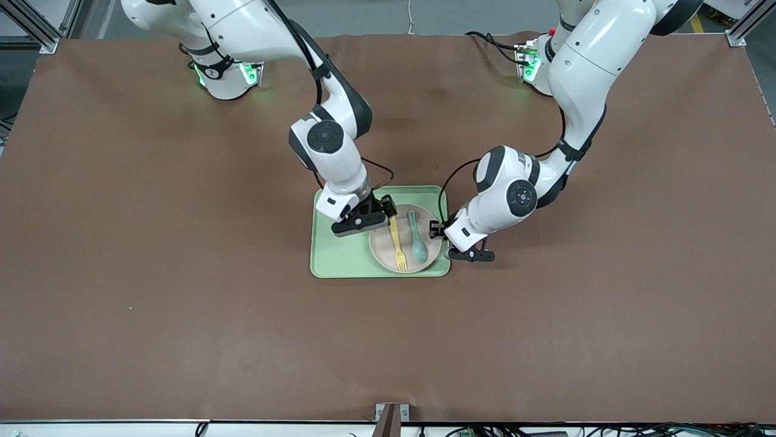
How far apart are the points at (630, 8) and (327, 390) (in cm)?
98.5
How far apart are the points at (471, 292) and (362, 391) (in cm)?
37.6
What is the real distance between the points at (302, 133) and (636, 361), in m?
0.97
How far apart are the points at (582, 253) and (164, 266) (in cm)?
115.7
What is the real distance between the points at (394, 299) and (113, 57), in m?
1.27
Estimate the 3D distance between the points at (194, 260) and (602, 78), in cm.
106.7
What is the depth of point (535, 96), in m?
1.29
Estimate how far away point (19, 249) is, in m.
1.13
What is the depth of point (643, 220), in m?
1.13
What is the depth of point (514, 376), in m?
0.99
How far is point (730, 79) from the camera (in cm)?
130.1
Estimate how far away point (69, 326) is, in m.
1.05
